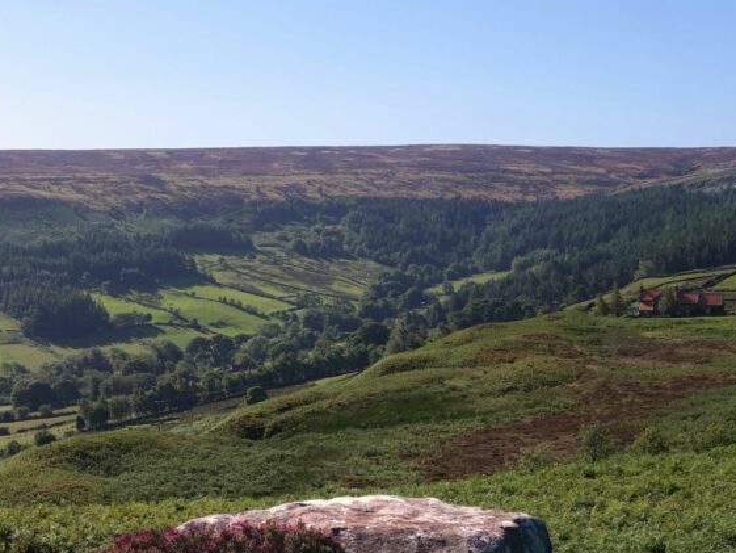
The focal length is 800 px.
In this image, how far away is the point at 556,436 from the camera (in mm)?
45387

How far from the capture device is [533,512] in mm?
21401

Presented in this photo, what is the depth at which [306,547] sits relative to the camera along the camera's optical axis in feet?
27.3

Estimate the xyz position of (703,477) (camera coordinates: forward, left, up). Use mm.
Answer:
(24083, -9357, -5695)

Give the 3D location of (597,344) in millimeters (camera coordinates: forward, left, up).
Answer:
(79364, -21320, -6520)

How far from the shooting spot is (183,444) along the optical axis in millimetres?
45341

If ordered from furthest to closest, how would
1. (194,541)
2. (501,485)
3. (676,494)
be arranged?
(501,485) > (676,494) > (194,541)

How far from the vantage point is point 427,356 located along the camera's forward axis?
73.8 m

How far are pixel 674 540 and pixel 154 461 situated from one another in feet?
95.4

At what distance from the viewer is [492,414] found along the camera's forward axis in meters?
53.0

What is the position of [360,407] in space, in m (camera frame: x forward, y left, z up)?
(55.39, 0.64, -9.03)

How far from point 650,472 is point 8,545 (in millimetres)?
20661

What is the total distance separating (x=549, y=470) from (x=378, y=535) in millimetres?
21301

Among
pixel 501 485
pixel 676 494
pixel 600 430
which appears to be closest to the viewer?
pixel 676 494

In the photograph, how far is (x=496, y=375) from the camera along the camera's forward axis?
6402cm

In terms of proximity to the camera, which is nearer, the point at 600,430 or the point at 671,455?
the point at 671,455

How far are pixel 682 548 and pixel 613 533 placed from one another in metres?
1.88

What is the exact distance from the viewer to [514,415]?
52.2m

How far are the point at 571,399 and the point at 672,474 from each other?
29.9 m

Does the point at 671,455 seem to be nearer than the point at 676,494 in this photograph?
No

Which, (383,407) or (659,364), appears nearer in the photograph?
(383,407)

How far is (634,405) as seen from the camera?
50958 mm

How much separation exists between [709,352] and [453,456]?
36.7m
